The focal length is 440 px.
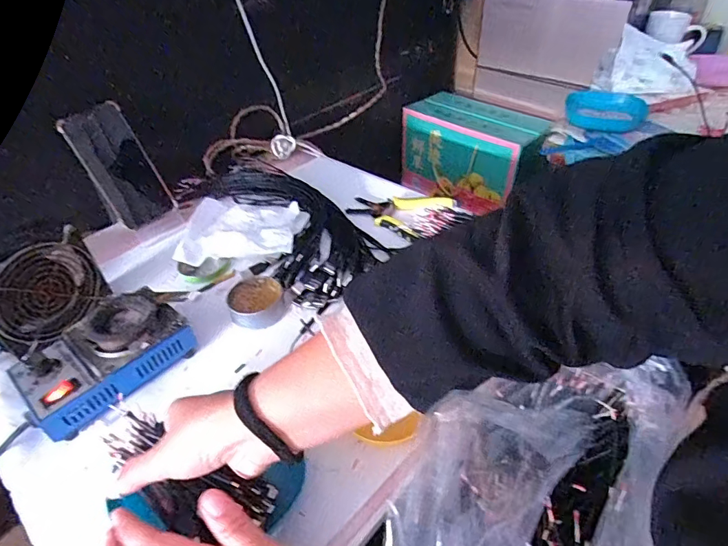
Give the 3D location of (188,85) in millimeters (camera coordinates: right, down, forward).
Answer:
(-281, -301, 713)

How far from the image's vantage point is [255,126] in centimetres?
80.0

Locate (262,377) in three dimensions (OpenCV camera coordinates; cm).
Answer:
(-6.6, 6.7, 28.7)

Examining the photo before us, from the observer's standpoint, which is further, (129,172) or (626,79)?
(626,79)

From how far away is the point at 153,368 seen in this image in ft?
1.482

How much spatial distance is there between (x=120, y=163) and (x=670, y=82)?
983mm

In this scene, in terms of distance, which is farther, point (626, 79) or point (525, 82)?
point (525, 82)

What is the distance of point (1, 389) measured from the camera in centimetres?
45.4

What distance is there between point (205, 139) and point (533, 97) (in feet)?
2.384

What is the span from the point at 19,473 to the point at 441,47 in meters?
1.189

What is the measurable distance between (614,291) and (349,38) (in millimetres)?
849

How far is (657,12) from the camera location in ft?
3.086

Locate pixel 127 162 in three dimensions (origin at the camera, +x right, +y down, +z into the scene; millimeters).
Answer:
(-333, -156, 627)

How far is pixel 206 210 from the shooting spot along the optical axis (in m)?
0.642

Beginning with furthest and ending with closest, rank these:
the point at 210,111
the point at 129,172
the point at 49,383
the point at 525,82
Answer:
the point at 525,82 → the point at 210,111 → the point at 129,172 → the point at 49,383

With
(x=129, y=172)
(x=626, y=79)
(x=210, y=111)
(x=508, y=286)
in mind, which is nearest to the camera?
(x=508, y=286)

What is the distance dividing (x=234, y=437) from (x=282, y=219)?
431 millimetres

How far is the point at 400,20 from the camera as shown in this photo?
1093 millimetres

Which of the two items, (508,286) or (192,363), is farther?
(192,363)

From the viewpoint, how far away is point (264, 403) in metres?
0.276

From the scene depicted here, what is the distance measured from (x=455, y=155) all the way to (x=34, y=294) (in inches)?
34.22

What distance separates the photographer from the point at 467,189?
1074mm

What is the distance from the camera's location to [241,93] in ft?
2.485
